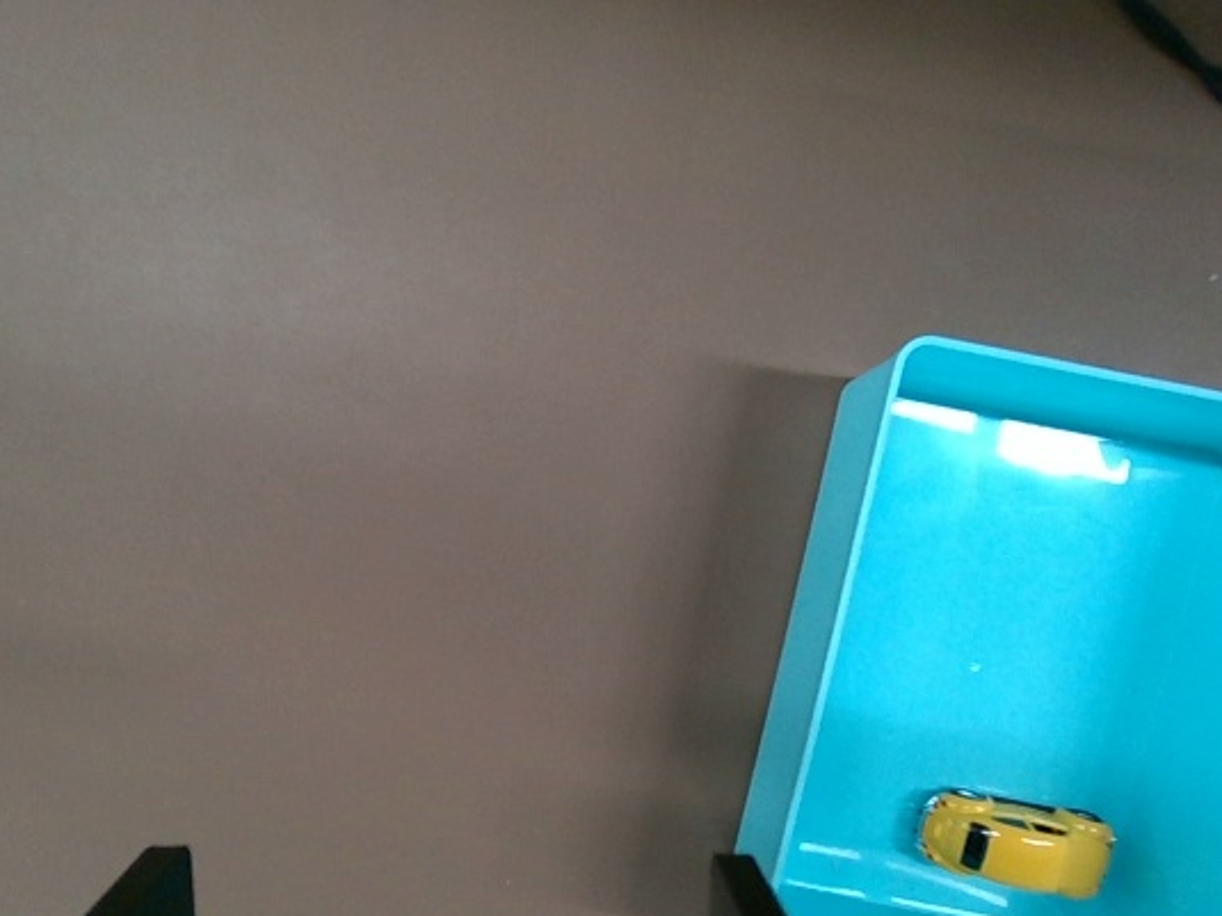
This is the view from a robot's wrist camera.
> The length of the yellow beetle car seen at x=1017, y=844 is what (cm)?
10.2
